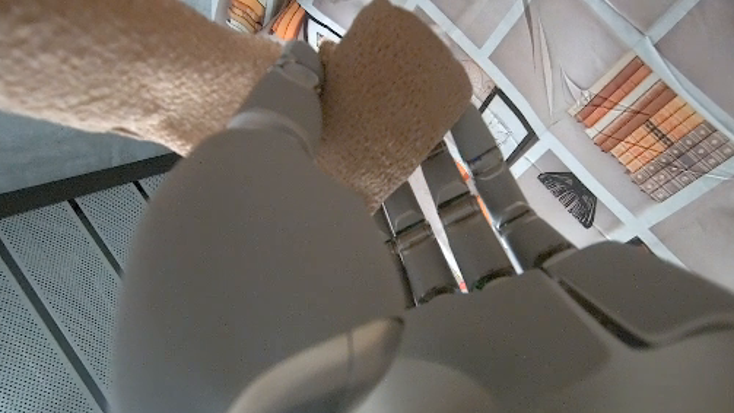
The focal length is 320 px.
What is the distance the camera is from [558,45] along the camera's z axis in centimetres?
47.3

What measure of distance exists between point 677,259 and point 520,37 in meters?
0.39

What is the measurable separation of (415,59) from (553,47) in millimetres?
480

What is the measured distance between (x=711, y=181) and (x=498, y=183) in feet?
1.70

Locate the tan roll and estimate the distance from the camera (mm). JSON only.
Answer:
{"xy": [385, 88], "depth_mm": 118}

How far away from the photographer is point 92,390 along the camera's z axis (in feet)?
3.15

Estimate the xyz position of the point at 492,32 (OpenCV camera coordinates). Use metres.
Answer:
(0.207, -0.260, 0.520)

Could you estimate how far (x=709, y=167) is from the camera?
0.41 meters

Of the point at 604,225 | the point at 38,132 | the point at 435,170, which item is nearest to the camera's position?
the point at 435,170

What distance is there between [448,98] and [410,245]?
0.177 ft

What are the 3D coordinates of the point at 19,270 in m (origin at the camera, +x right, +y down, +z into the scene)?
(-0.996, 0.172, 1.021)

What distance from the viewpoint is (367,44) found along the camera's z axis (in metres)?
0.12

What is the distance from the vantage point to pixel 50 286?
3.389 feet

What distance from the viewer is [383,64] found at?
11.8 centimetres

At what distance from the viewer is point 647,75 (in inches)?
16.56

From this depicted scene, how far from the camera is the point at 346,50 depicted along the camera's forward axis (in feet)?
0.39

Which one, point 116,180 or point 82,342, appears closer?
point 82,342

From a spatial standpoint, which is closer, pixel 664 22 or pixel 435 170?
pixel 435 170
